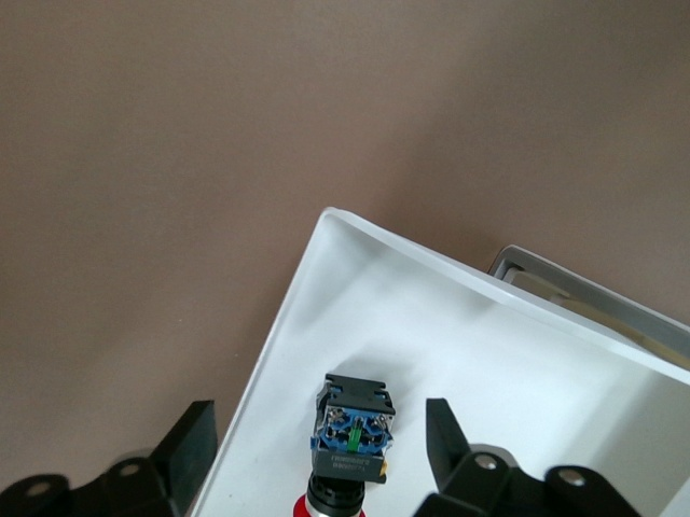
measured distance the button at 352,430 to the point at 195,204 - 219 millimetres.
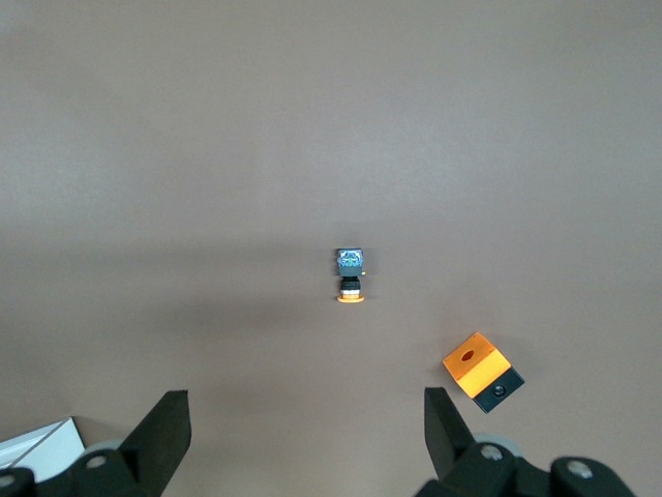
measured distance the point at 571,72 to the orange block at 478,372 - 436 millimetres.
